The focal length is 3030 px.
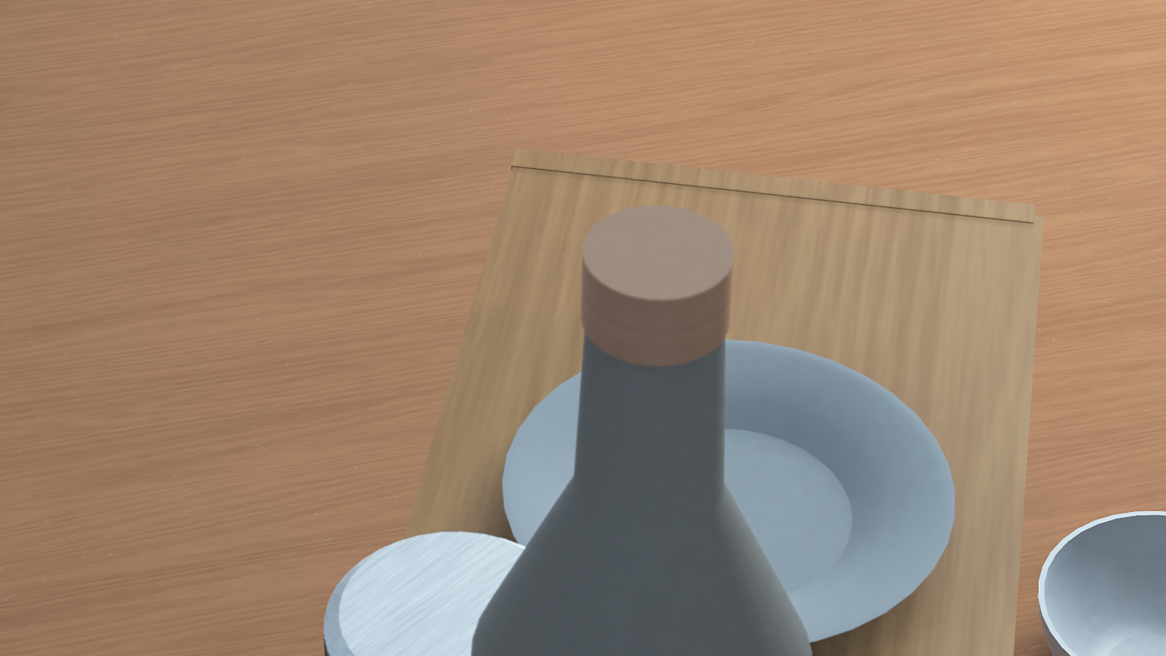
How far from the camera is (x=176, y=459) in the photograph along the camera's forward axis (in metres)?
1.727

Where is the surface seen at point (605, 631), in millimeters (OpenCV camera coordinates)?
(5, 64, 635)

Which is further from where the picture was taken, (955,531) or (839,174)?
(839,174)

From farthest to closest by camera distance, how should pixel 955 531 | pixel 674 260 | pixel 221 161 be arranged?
pixel 221 161
pixel 955 531
pixel 674 260

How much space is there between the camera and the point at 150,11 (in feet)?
6.794

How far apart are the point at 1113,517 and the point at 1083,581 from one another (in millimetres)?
38

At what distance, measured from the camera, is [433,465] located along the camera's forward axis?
39.08 inches

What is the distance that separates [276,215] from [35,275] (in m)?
0.156

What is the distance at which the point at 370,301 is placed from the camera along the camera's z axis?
1837 millimetres

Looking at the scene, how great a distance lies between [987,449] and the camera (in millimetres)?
1003

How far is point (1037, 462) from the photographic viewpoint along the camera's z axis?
1737mm

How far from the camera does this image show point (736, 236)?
1.088 meters

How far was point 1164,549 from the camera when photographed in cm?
163.4

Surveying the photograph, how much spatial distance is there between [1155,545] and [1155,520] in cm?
1.6

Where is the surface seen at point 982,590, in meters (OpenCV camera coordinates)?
(0.126, 0.083, 0.953)

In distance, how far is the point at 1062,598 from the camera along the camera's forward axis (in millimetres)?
1613

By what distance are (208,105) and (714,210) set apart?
37.10 inches

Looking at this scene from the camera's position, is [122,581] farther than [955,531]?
Yes

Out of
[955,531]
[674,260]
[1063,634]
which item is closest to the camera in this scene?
[674,260]

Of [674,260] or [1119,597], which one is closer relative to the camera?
[674,260]

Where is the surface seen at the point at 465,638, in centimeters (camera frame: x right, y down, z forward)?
(-3.0, 7.8, 76.5)

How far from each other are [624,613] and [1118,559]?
104.1cm

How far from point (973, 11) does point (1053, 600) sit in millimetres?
603
